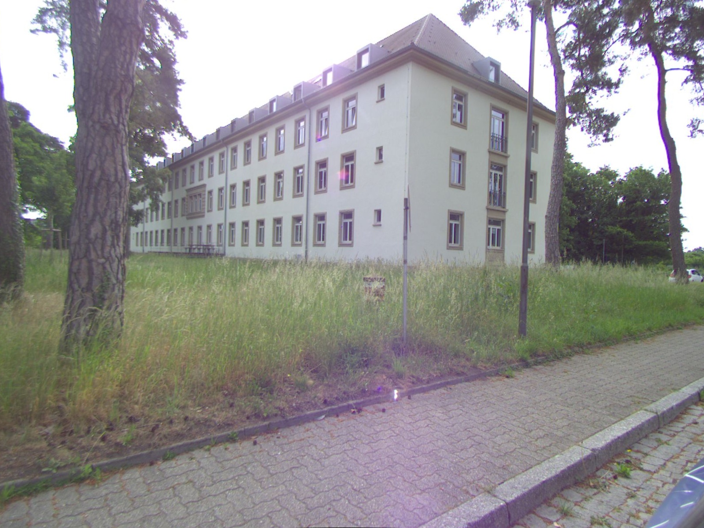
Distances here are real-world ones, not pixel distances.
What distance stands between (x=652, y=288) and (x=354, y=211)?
1746 cm

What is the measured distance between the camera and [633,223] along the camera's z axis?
232ft

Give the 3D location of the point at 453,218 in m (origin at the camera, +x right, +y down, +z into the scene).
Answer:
(5.98, -2.56, 25.79)

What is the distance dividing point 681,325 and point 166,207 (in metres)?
58.3

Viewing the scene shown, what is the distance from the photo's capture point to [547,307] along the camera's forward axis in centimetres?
797

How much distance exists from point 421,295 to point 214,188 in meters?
41.9

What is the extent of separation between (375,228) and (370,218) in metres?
0.75

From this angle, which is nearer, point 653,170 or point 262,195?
point 262,195

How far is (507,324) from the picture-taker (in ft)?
21.5

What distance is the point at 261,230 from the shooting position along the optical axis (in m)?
36.6

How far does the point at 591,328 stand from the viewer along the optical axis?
295 inches

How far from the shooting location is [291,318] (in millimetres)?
5581

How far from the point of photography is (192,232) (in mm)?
49689

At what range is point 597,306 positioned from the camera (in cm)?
860

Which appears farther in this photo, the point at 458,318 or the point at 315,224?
the point at 315,224

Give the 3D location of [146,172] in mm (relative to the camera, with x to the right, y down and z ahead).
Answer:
(-21356, -9169, 45117)

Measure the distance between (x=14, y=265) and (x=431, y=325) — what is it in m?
7.04

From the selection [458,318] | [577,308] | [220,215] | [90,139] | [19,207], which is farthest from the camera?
[220,215]

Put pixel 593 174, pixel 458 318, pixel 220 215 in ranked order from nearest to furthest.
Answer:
pixel 458 318, pixel 220 215, pixel 593 174

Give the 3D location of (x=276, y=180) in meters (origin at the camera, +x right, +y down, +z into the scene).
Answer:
(-6.02, -6.43, 34.75)

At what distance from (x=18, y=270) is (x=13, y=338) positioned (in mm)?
4529

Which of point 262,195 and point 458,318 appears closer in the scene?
point 458,318

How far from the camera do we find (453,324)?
6.18 meters
